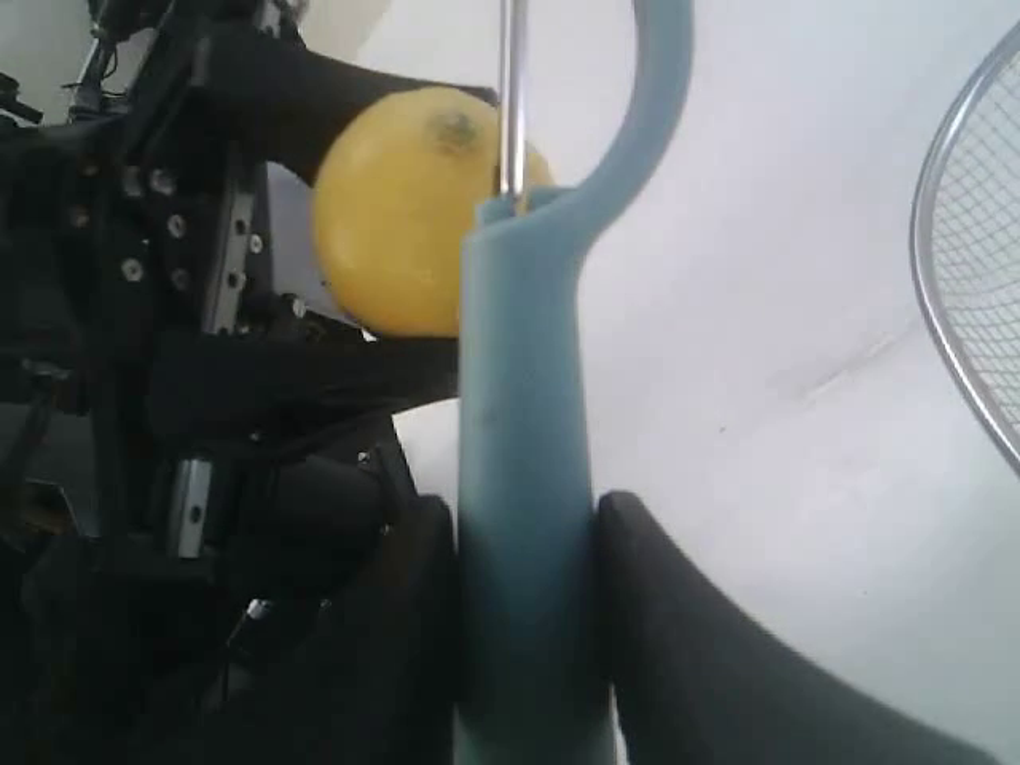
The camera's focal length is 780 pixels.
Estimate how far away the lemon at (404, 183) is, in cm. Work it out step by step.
True size ≈ 5.1 cm
Endpoints: (368, 329), (429, 88)
Size in pixels = √((429 − 368)² + (329 − 88)²) = 249 px
Distance from the camera = focal length × true size ÷ size in pixels = 780 × 5.1 ÷ 249 = 16.0 cm
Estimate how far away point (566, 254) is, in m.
0.11
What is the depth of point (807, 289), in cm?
37.0
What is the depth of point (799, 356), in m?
0.36
